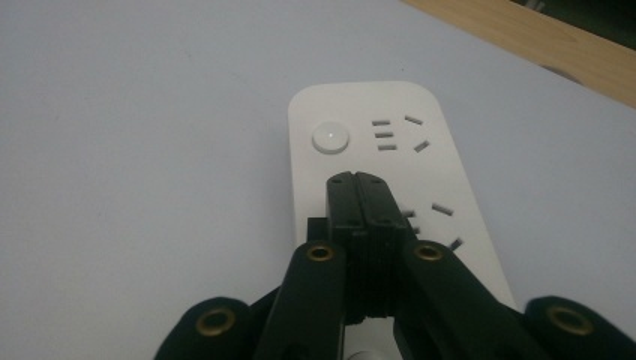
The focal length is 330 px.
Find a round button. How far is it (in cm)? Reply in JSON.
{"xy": [330, 138], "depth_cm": 12.5}
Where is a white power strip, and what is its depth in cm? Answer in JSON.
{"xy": [368, 126], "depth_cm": 13.0}
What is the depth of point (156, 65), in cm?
19.0
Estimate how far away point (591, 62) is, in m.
0.232
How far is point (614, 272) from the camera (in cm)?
13.8
